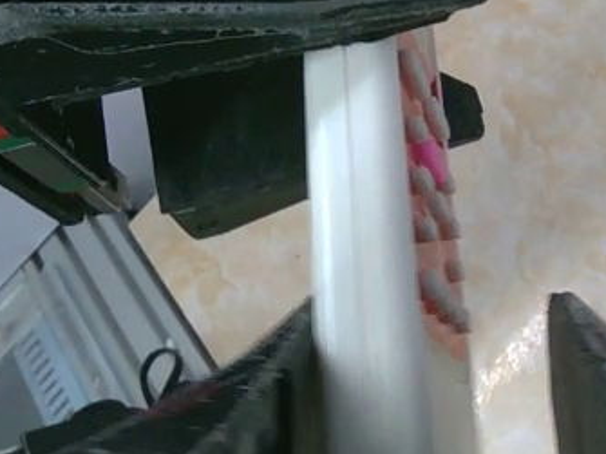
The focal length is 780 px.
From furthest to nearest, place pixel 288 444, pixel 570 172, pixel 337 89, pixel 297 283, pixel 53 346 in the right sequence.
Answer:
pixel 53 346, pixel 297 283, pixel 570 172, pixel 337 89, pixel 288 444

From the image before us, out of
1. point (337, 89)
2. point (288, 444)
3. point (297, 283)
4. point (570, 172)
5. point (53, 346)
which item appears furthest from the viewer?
point (53, 346)

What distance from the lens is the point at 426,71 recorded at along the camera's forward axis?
0.143 meters

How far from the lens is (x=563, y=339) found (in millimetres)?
124

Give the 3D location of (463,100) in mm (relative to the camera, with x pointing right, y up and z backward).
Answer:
(38, 30, -183)

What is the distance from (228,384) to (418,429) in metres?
0.029

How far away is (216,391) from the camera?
0.101 meters

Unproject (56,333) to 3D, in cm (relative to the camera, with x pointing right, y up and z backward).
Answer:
(-18.6, -8.2, -66.1)

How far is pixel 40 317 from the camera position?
26.72 inches

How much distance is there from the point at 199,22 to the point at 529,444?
36.4cm

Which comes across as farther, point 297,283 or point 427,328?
point 297,283

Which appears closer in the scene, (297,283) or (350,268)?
(350,268)

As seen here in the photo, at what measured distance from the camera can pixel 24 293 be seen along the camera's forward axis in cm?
69.9

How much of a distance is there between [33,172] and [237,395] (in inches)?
3.34

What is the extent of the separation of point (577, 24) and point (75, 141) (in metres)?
0.416

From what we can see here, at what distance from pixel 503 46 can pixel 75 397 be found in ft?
1.326

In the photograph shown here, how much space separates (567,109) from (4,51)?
415mm

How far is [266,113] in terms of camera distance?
19.2 cm

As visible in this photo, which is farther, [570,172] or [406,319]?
[570,172]

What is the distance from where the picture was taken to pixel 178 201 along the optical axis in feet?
0.639

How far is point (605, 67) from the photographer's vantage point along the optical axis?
1.544ft

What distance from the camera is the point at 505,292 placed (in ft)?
1.507

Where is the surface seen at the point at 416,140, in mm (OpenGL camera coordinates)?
(20, 15, -136)
